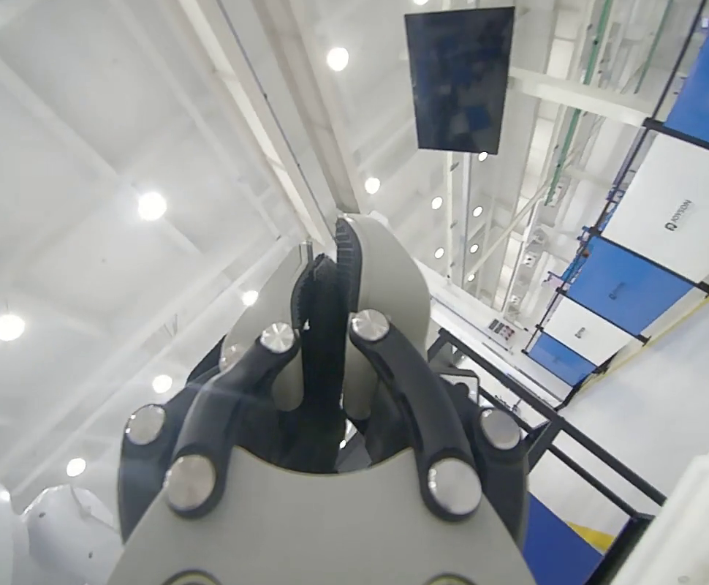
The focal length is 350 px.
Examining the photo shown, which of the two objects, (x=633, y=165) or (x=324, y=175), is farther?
(x=324, y=175)

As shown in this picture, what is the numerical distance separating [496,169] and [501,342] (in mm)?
2734

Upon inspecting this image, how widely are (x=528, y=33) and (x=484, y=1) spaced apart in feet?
3.308

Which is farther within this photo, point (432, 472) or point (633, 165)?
point (633, 165)

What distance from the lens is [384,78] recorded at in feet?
11.473

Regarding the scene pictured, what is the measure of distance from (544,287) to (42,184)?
20.703 feet

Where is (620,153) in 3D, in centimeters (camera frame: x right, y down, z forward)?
(326.2, -167.5, 412.9)

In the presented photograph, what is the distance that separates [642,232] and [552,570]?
2.830 m

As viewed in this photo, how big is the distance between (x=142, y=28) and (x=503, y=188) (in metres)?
5.501

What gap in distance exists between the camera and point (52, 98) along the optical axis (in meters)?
1.964

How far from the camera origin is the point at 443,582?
2.10 inches

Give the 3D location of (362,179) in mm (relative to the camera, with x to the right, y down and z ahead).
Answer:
(53, -1315, 4042)

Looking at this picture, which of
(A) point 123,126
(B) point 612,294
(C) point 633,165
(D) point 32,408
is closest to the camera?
(A) point 123,126

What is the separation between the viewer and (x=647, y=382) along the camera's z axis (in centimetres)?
313.8

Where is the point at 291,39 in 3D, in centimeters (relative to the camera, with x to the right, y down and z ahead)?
(-53.7, -208.1, 260.4)

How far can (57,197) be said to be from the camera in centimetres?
231.4

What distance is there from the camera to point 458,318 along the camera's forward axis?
506.7 centimetres

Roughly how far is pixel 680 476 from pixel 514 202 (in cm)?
507.5

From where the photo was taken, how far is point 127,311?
3.282 m

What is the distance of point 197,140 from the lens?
2.764 metres

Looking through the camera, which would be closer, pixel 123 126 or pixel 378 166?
pixel 123 126

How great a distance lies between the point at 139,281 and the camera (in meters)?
3.158

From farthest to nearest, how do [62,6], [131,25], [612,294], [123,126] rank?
[612,294]
[123,126]
[131,25]
[62,6]
